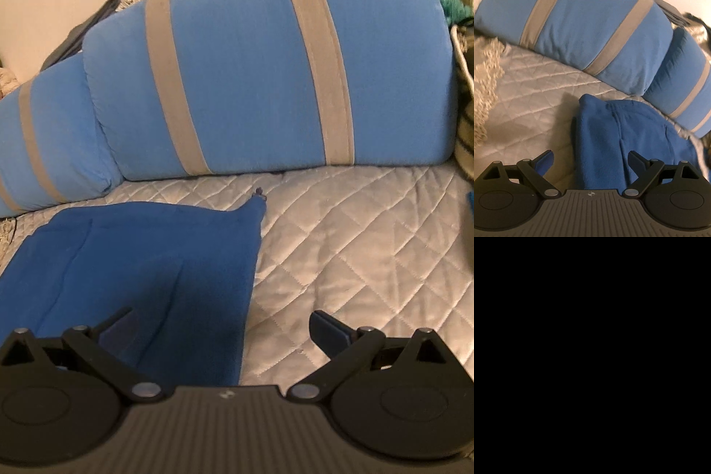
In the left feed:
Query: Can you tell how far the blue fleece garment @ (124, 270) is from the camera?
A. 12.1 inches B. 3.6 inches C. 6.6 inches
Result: A
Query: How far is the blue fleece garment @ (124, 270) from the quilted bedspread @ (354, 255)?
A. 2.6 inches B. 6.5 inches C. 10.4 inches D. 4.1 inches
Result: C
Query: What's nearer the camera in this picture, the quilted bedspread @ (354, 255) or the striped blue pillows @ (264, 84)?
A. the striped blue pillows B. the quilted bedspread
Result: B
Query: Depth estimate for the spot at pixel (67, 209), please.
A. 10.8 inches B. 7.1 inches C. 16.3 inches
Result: C
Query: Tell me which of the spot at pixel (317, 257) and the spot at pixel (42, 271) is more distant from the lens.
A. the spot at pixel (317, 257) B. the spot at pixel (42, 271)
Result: B
